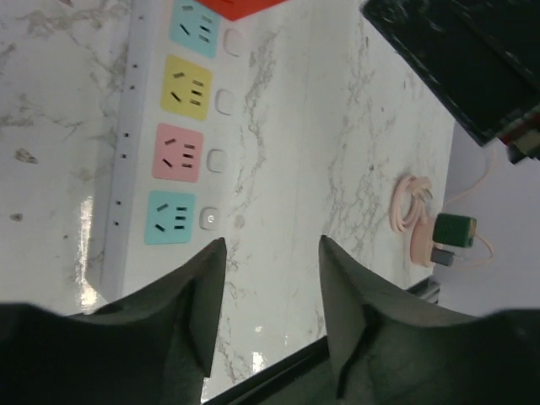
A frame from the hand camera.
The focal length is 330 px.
<question>Roughly where is the yellow outlet relative to the camera, in inches? Use x forward, y right, z down for the axes and give x, y, z.</question>
<answer>(8.3, -2.2, -3.1)</answer>
<question>what's the x/y/z offset of the white power strip from the fingertips in inches? camera axes: x forward, y right, z down</question>
<answer>(2.3, -2.1, -4.4)</answer>
<question>With axes x forward, y right, z down, give the vector in inches that goes from the camera to the socket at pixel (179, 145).</question>
<answer>(8.4, -2.4, -1.5)</answer>
